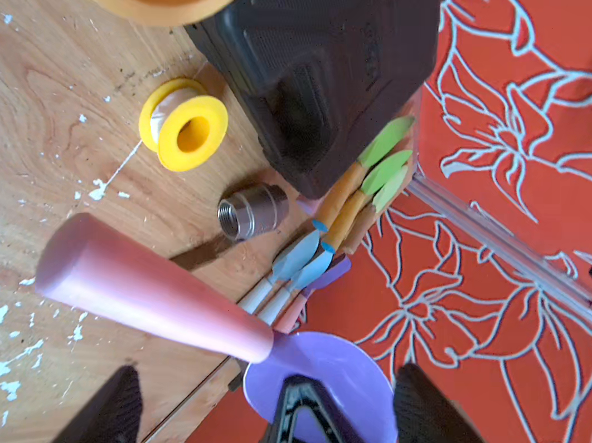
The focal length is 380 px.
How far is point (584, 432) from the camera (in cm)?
58.5
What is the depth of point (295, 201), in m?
0.467
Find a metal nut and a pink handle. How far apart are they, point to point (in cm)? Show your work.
Metal nut: pixel (253, 211), depth ≈ 34.8 cm
Pink handle: pixel (153, 293), depth ≈ 13.7 cm
Offset across the image ≈ 3.2 cm
Depth offset = 34.8 − 13.7 = 21.1 cm
Distance = √(offset across the image² + depth offset²) = √(3.2² + 21.1²) = 21.3 cm
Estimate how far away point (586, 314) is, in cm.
64.0
